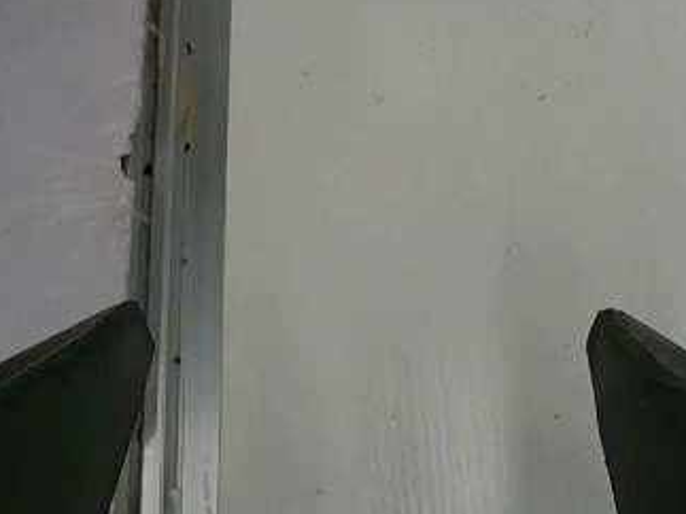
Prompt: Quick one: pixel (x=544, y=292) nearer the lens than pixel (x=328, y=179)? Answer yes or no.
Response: yes

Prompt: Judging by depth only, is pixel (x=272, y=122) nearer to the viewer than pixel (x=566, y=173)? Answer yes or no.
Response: no

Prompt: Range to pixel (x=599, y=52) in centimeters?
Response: 30.8

